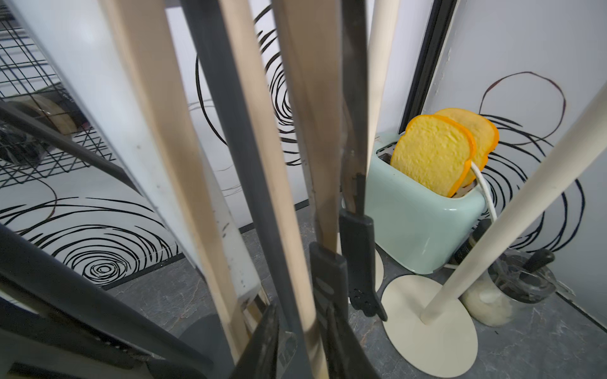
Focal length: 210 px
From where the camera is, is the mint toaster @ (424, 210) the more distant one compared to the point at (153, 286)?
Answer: No.
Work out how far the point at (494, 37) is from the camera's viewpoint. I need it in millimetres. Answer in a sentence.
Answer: The estimated depth of the point at (494, 37) from the camera is 372 mm.
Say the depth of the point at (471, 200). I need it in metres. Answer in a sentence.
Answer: The camera is separated from the point at (471, 200) by 0.297 m.
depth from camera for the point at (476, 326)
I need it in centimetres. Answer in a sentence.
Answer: In camera coordinates, the point at (476, 326) has a depth of 33.7 cm.
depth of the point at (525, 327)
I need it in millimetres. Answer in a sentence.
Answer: The point at (525, 327) has a depth from the camera of 331 mm.
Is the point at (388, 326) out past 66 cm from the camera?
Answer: No.
